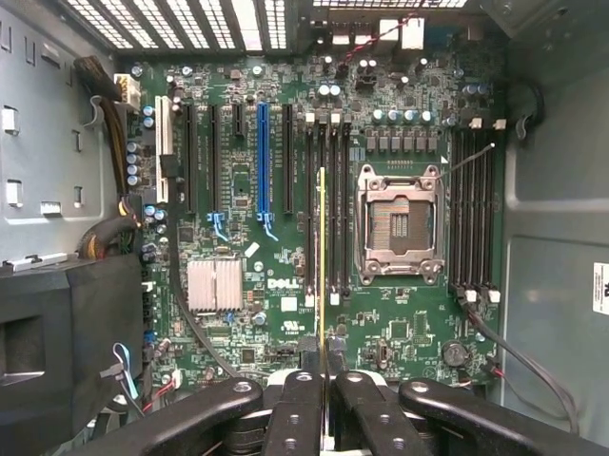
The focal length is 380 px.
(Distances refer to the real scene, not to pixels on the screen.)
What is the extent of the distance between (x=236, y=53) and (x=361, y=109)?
0.374 feet

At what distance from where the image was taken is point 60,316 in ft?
0.66

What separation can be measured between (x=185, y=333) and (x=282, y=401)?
0.26 meters

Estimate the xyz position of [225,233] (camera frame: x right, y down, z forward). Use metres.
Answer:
(-0.066, 0.000, 0.321)

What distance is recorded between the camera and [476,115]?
0.32 metres

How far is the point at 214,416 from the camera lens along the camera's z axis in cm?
8.8

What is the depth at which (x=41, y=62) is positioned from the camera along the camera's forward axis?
220 millimetres

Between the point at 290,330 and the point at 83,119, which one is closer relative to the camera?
the point at 83,119

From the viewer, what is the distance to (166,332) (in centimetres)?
32.6

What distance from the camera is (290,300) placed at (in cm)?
32.5

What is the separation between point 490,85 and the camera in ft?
1.04

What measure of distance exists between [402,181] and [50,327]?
267 millimetres

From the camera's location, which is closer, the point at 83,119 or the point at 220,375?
the point at 83,119

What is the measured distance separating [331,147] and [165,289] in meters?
0.19

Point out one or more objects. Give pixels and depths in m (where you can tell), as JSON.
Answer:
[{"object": "black duct", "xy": [66, 342], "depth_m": 0.204}, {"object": "empty processor socket", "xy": [400, 222], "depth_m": 0.321}, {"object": "ram", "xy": [322, 246]}]

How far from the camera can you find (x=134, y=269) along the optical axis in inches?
11.35

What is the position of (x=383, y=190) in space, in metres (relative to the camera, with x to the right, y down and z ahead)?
(0.067, -0.036, 0.317)

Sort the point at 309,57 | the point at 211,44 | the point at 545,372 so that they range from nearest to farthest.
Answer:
1. the point at 545,372
2. the point at 211,44
3. the point at 309,57
